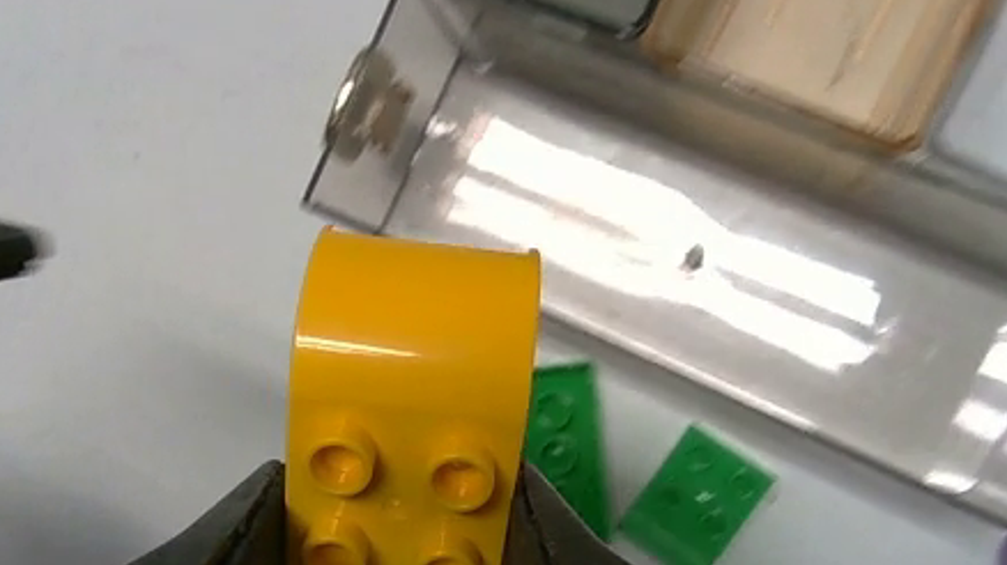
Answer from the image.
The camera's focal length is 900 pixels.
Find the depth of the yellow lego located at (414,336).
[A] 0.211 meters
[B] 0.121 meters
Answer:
[B] 0.121 meters
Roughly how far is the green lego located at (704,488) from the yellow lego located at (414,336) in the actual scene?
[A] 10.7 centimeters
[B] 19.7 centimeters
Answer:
[B] 19.7 centimeters
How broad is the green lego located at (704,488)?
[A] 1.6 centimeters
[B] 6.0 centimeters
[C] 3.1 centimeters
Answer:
[C] 3.1 centimeters
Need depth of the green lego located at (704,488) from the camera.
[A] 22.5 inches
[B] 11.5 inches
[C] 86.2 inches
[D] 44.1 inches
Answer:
[B] 11.5 inches
